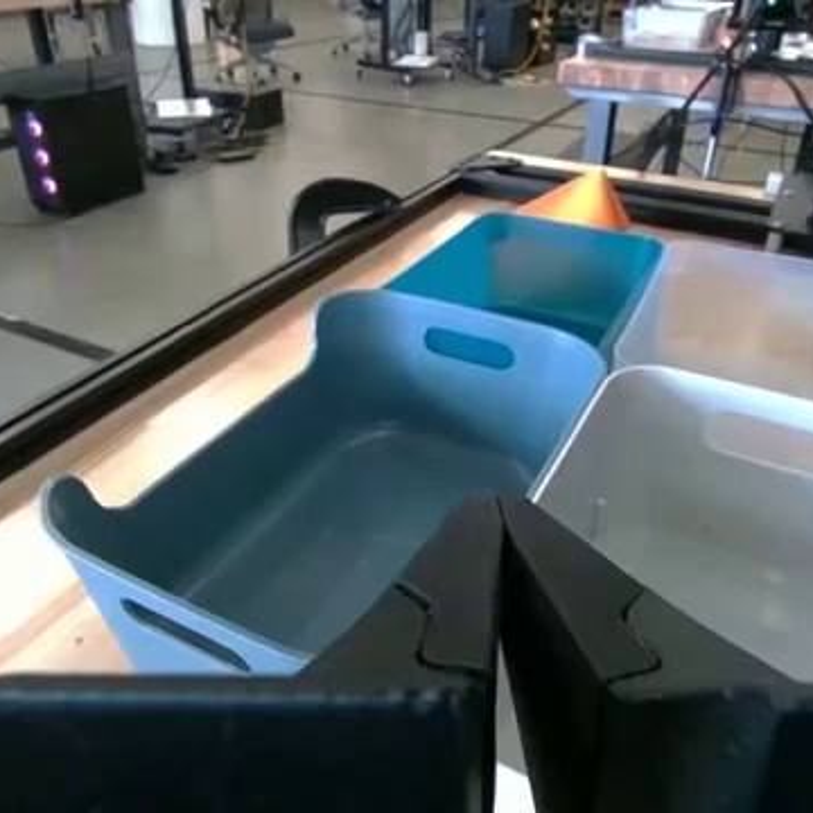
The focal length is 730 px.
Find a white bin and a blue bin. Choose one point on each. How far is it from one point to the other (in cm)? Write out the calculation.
White bin: pixel (796, 511), depth ≈ 29.8 cm
Blue bin: pixel (238, 565), depth ≈ 31.0 cm
Gap in the image plane ≈ 23.2 cm
Depth gap = 31.0 - 29.8 = 1.2 cm
Straight-line distance = √(gap in the image plane² + depth gap²) = √(23.2² + 1.2²) = 23.2 cm
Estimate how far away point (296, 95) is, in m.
5.331
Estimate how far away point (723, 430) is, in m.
0.299
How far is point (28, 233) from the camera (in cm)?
301.7
